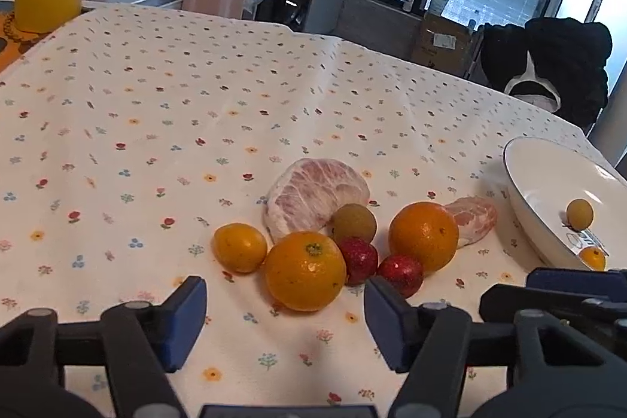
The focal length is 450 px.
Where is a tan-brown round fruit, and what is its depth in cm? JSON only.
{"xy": [353, 219], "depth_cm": 25.0}
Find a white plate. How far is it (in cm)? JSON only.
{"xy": [546, 173], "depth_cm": 36.7}
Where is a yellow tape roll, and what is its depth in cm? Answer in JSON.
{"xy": [47, 0], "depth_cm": 39.0}
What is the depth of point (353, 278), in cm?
22.8
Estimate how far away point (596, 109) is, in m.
1.06
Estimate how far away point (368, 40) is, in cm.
278.3
